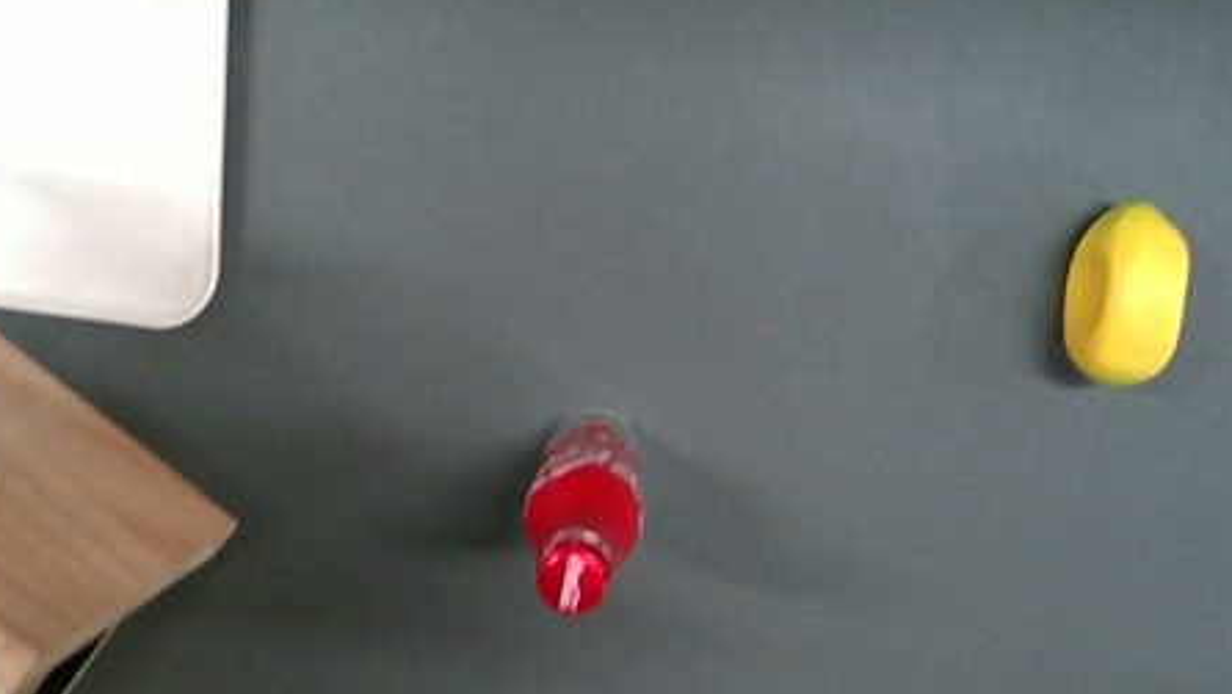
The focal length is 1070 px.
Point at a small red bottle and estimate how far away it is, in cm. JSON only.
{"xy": [586, 507], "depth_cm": 44.8}
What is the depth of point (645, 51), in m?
0.528
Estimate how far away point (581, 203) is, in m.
0.550
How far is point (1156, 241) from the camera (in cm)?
49.1
